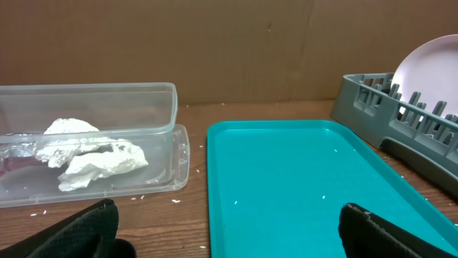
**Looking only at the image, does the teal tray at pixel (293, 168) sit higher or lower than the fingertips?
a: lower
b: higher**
b

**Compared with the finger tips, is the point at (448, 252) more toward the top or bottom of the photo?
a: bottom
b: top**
a

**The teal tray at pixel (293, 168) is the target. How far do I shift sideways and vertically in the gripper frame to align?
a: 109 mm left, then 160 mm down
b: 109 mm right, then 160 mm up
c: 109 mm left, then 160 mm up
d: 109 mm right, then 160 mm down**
d

